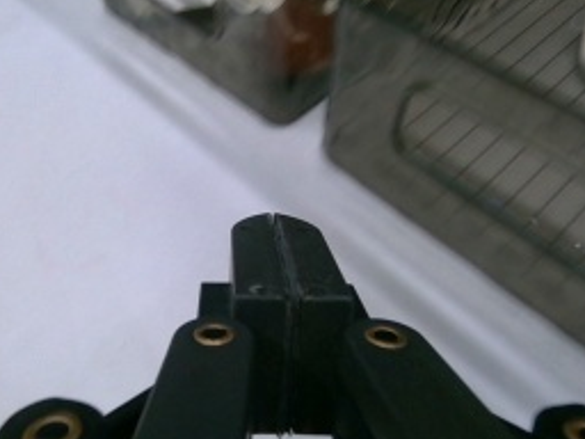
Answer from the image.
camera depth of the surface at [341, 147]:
20 cm
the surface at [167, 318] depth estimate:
17 cm
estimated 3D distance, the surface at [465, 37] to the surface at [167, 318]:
20 cm
